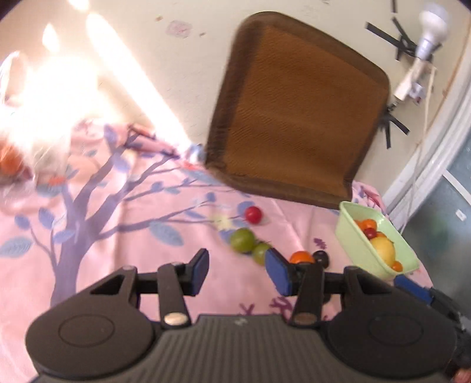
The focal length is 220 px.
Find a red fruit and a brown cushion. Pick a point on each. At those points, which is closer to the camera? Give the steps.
Red fruit: pixel (253, 214), depth ≈ 29.9 cm
Brown cushion: pixel (297, 118), depth ≈ 39.5 cm
Comparison: 29.9 < 39.5
Closer to the camera: red fruit
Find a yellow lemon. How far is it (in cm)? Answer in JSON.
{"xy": [383, 250], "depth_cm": 29.6}
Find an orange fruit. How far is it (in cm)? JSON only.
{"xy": [300, 256], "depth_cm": 25.1}
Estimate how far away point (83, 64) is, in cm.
24.0
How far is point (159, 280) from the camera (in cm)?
8.3
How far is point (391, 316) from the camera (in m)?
0.052
